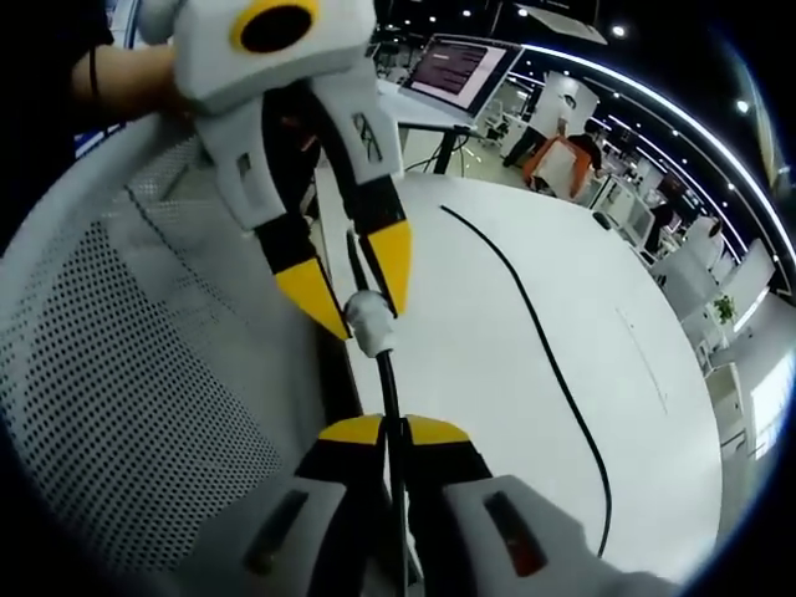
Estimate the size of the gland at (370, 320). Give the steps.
Physical size ~ 3.1 cm
Edge pixels: (358, 293), (385, 351)
Size in the image = sqrt((385 - 358)**2 + (351 - 293)**2) = 64 px
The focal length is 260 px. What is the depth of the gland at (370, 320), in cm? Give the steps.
Depth = focal length * physical size / size in the image = 260 * 3.1 / 64 = 12.6 cm
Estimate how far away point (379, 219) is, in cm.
11.3
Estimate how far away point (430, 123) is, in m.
0.41
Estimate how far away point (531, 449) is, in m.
0.23
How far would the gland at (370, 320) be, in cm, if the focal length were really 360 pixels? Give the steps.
Depth = focal length * physical size / size in the image = 360 * 3.1 / 64 = 17.4 cm
